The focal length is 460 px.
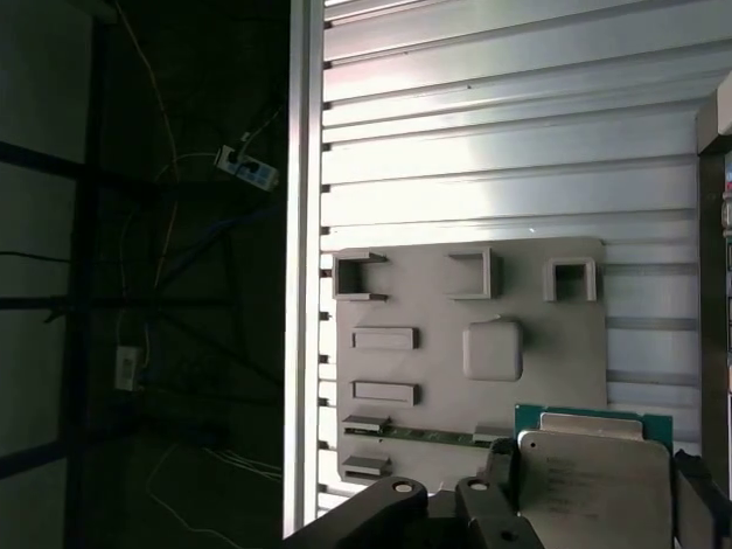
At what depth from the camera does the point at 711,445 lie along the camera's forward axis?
0.898ft

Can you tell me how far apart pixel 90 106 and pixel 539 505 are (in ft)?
5.806

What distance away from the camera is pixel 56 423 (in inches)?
55.80

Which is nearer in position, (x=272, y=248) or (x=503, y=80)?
(x=503, y=80)

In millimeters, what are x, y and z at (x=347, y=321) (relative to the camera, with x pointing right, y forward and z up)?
(-15, 366, -37)

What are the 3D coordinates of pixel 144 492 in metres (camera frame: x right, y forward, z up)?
(-0.681, 1.389, -0.669)

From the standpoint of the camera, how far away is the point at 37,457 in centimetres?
135.8

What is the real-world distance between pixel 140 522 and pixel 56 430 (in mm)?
391

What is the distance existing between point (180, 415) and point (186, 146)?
0.811m

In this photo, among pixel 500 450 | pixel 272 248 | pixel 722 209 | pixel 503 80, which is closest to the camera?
pixel 500 450

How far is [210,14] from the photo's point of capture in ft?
4.607

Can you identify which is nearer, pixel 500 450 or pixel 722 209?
pixel 500 450

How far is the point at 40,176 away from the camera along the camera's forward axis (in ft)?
4.462

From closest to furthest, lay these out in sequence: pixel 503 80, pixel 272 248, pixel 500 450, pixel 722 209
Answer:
pixel 500 450 → pixel 722 209 → pixel 503 80 → pixel 272 248

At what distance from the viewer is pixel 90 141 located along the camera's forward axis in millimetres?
1499

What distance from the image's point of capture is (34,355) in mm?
1352

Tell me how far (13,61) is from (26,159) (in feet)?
0.849

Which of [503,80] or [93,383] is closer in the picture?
[503,80]

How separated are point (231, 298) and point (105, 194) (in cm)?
60.2

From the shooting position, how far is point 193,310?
1370 mm

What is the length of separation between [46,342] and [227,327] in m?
0.579

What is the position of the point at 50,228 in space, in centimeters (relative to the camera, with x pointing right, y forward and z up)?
(-96.3, 139.6, 14.1)

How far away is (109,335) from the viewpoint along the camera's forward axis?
1469 millimetres
